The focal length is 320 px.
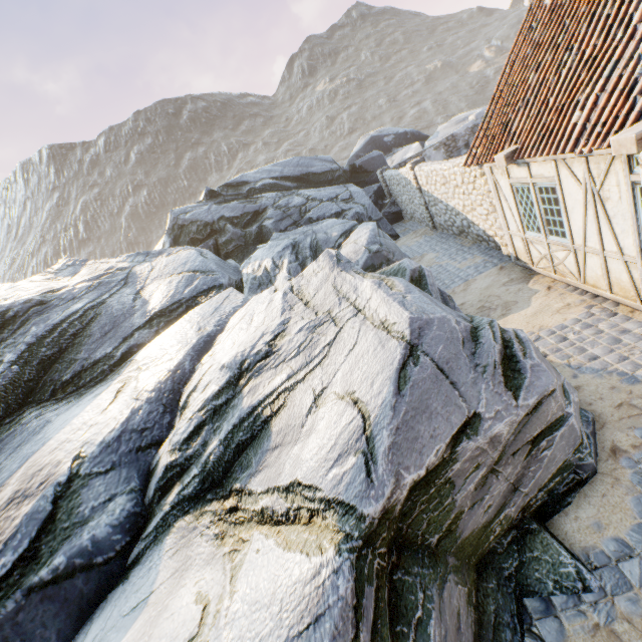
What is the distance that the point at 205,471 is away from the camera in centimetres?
410

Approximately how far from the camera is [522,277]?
332 inches

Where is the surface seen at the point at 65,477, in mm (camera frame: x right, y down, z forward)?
(-3694, 2271, 4645)

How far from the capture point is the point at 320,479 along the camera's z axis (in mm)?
2885

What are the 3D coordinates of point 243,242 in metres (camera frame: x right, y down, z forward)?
(-4.31, -4.36, 17.78)

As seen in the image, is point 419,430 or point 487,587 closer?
point 419,430

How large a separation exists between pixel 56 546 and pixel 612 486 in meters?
6.75

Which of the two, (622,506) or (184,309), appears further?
(184,309)

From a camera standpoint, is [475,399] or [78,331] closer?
[475,399]

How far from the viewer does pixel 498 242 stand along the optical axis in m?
10.1

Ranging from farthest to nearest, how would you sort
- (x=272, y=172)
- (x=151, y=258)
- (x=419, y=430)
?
(x=272, y=172) > (x=151, y=258) > (x=419, y=430)

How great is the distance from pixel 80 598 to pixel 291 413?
3.39 meters

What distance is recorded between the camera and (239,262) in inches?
707

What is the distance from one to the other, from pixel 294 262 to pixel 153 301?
490cm

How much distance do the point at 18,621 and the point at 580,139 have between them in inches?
396

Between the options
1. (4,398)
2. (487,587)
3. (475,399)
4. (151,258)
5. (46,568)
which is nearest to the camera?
(475,399)

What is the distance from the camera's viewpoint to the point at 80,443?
17.1ft

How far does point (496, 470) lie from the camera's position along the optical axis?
316 cm

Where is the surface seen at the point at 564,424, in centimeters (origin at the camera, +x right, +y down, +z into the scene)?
(264, 113, 349)

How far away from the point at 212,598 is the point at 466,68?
81.3m

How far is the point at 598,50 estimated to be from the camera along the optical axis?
5348 millimetres

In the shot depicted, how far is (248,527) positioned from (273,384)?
5.16ft

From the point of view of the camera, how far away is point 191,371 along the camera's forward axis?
6180 millimetres
